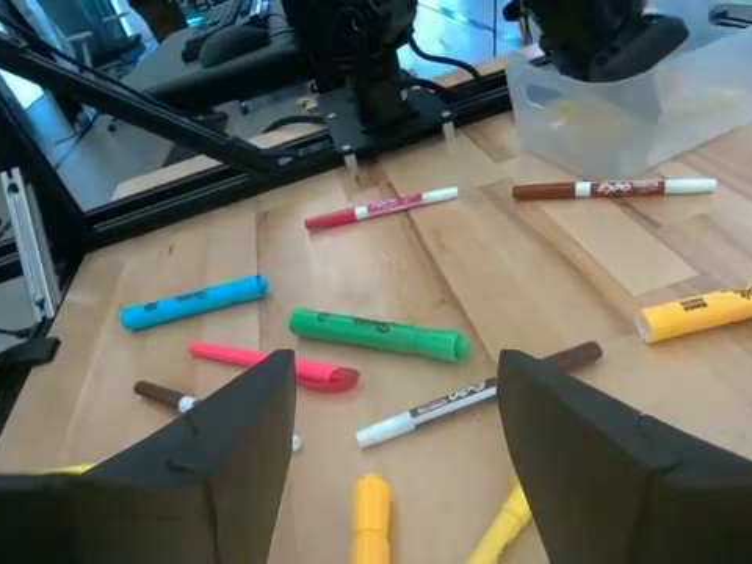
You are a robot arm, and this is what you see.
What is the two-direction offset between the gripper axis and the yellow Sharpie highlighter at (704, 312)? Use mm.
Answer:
169 mm to the right, 48 mm down
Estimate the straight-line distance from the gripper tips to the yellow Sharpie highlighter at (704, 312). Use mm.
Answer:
about 226 mm
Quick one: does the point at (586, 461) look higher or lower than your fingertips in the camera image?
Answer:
lower
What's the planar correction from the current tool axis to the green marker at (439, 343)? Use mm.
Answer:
39 mm to the right, 79 mm down
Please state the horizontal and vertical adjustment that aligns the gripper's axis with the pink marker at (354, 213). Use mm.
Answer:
9 mm to the left, 43 mm down
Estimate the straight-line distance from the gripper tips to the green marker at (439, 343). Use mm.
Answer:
about 187 mm
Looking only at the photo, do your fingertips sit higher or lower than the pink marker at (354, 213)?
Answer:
lower
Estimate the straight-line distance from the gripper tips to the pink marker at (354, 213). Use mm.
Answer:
about 345 mm
